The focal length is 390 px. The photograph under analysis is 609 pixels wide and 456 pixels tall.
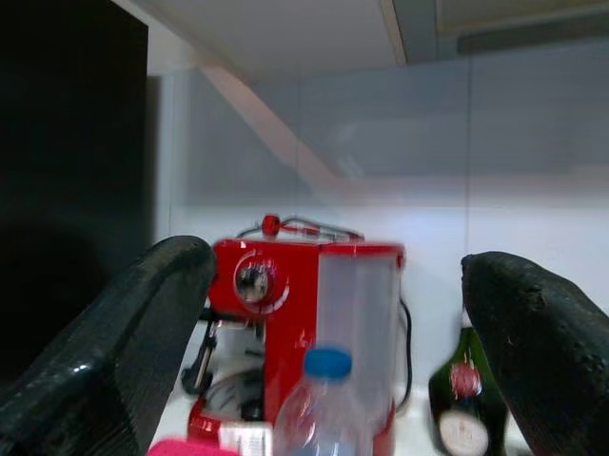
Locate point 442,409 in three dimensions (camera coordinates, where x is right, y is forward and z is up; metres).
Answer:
(0.165, 0.466, -0.227)

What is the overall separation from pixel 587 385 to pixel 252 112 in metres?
0.72

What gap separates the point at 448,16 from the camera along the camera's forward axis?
1.574 ft

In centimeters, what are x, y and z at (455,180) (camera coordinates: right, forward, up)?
(21.8, 56.6, 6.4)

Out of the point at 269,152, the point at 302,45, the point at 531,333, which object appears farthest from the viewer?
the point at 269,152

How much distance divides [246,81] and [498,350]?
2.384 feet

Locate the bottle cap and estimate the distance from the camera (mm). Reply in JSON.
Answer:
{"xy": [328, 365], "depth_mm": 229}

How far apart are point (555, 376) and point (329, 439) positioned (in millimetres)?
173

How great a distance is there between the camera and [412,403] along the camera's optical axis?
0.58 meters

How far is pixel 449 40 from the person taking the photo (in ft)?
1.75

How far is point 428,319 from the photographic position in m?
0.56

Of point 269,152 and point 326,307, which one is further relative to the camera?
point 269,152

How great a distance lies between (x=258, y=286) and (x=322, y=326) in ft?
0.28

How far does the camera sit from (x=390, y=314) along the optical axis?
45.4 centimetres

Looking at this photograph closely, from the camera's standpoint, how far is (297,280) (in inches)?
17.05

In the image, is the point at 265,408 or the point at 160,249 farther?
the point at 265,408

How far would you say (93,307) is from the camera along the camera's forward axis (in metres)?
0.07

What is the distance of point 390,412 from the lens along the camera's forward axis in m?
0.47
